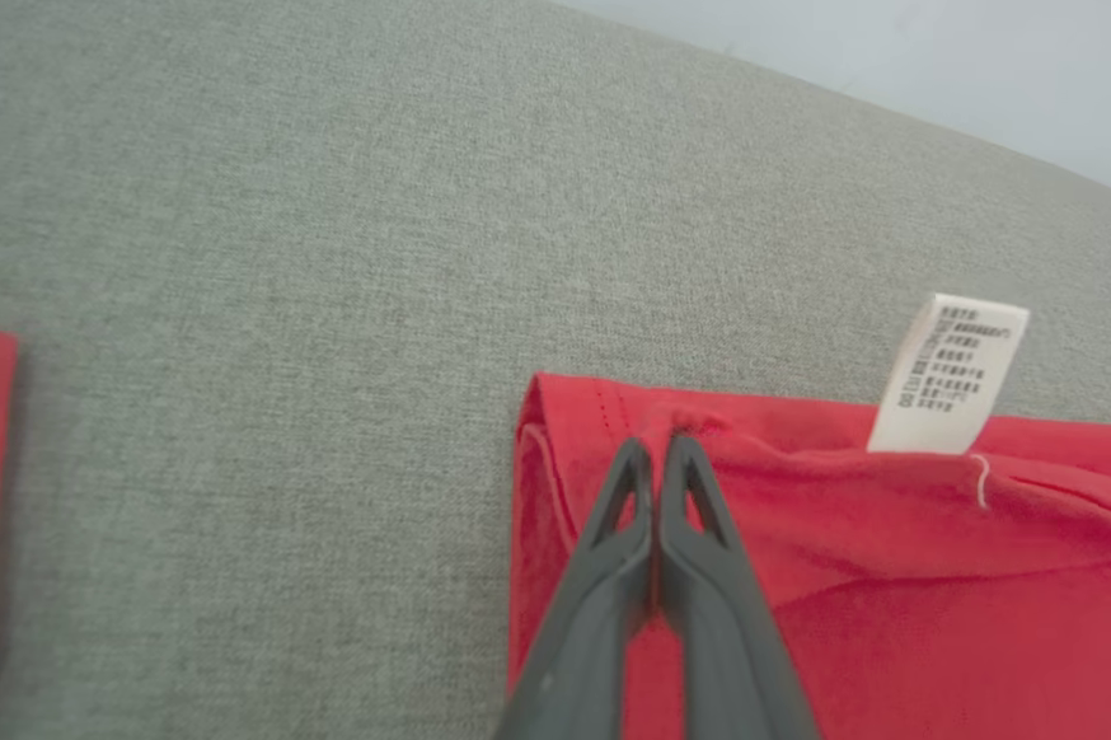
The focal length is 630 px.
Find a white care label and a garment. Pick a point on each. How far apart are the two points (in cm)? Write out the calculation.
White care label: pixel (959, 347), depth: about 11.3 cm
Garment: pixel (1042, 593), depth: about 17.2 cm
Difference across the image: about 8.5 cm
Depth difference = 17.2 - 11.3 = 5.9 cm
Straight-line distance = sqrt(difference across the image^2 + depth difference^2) = sqrt(8.5^2 + 5.9^2) = 10.3 cm
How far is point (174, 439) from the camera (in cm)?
12.3
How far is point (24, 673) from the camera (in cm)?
9.8
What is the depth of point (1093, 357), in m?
0.248
